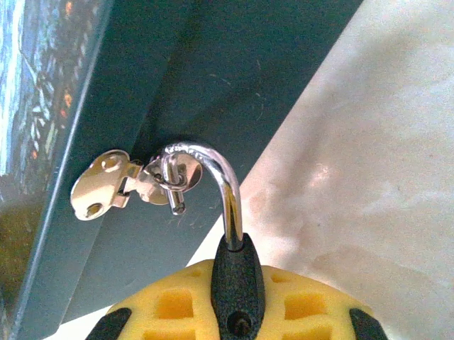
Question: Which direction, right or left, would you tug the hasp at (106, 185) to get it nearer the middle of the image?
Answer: right

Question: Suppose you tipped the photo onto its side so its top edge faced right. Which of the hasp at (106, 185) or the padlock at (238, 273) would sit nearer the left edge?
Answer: the padlock

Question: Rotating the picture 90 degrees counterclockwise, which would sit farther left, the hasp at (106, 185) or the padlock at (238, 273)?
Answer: the hasp

